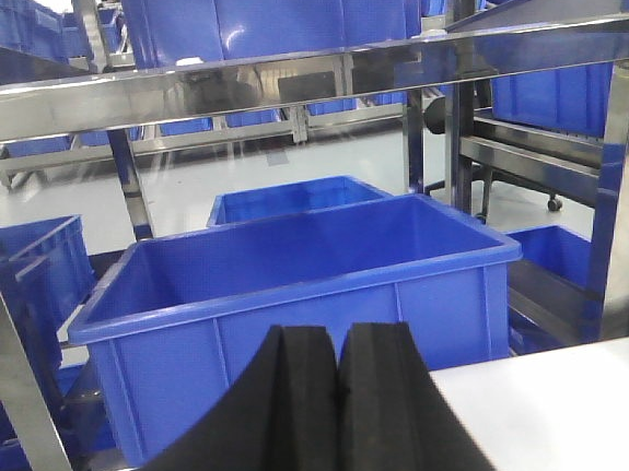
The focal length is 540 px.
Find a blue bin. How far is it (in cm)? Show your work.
Pixel: (176, 319)
Endpoints: (97, 366), (515, 242)
Size in the image = √((515 − 97)² + (366 − 242)²) = 436 px
True size ≈ 44.8 cm
Distance = focal length × true size ÷ size in the image = 540 × 44.8 ÷ 436 = 55.5 cm
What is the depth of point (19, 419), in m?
0.525
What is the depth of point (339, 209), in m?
0.864
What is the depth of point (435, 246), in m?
0.791
